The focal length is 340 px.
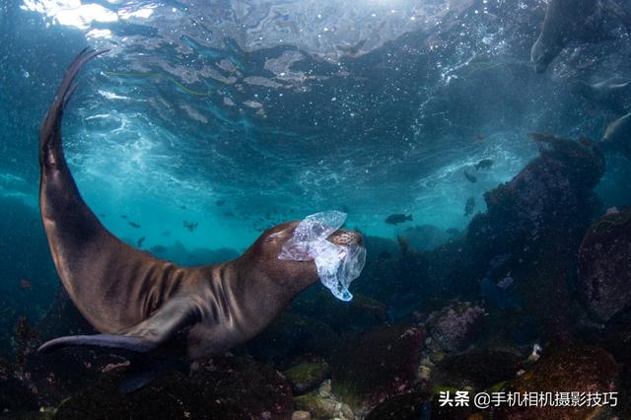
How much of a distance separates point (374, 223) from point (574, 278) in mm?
47780

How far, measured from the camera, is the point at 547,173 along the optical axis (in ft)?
37.3

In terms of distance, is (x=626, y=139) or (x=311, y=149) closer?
(x=626, y=139)

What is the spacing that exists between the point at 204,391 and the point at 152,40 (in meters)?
11.3

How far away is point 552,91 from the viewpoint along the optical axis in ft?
51.0

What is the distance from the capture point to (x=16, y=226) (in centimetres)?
2256

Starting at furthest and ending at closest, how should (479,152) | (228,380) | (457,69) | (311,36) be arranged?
(479,152) → (457,69) → (311,36) → (228,380)

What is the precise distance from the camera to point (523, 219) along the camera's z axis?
10.8 metres

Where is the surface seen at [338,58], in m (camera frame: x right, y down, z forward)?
(0.81, -5.29, 12.05)

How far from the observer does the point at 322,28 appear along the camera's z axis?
10.6 m

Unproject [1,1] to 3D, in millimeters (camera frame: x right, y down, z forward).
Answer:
(-9155, -6079, 10047)

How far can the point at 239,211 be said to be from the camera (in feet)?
133

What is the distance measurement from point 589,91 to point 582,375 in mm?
15536

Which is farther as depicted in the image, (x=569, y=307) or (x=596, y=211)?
(x=596, y=211)

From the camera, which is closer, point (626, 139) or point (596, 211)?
point (596, 211)

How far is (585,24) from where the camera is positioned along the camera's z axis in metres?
9.92

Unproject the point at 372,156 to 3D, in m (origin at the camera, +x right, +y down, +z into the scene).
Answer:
(3.60, -3.41, 21.88)

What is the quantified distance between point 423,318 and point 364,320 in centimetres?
155

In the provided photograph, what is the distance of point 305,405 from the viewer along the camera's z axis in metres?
5.02

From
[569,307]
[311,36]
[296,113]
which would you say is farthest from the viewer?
[296,113]

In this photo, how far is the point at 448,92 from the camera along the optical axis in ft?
48.8

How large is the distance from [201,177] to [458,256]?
830 inches

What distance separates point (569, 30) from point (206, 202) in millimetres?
34195
